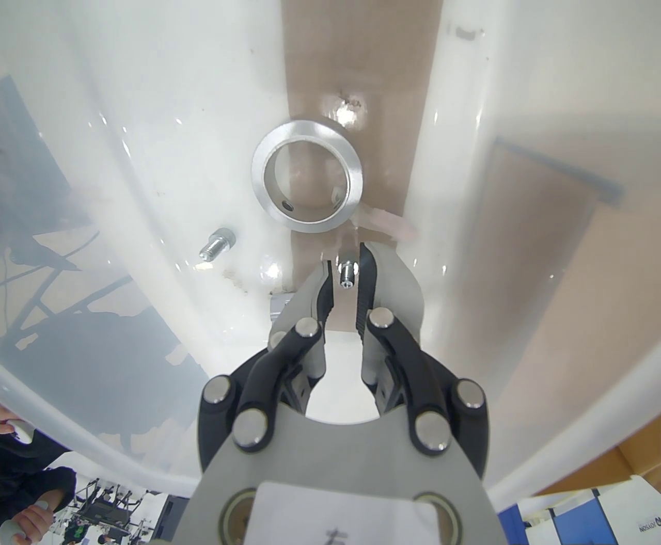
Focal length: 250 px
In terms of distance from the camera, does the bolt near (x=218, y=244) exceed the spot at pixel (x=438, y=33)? yes
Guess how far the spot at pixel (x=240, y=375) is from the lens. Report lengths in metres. approx. 0.077 metres
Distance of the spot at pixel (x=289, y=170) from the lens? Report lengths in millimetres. approx. 117 millimetres
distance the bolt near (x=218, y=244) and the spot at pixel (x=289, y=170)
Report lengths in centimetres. approx. 5.7 centimetres
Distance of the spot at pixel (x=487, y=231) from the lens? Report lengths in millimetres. approx. 129 millimetres
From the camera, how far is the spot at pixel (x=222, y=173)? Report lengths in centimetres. approx. 12.0 centimetres
